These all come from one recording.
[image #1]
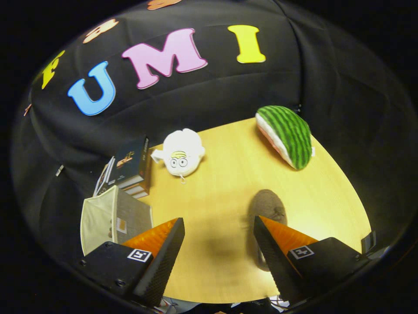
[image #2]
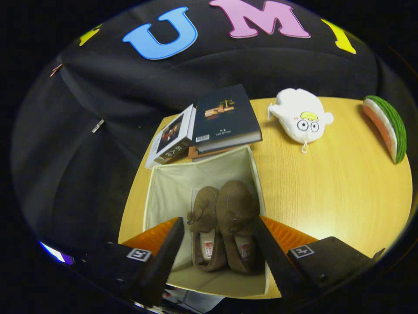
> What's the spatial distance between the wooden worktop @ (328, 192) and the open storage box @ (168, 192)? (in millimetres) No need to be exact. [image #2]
382 mm
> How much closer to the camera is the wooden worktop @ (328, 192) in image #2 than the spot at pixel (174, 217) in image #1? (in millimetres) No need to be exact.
157 mm
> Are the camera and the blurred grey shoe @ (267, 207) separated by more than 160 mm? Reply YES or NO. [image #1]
YES
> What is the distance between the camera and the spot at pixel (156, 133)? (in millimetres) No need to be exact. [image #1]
788 mm
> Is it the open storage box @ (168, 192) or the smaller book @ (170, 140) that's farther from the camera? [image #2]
the smaller book
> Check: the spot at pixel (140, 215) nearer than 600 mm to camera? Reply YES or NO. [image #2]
YES
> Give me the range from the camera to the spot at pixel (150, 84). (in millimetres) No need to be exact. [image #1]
587 mm
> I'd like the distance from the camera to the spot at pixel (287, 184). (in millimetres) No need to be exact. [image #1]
363 mm
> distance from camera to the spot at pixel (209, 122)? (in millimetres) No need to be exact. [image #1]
801 mm
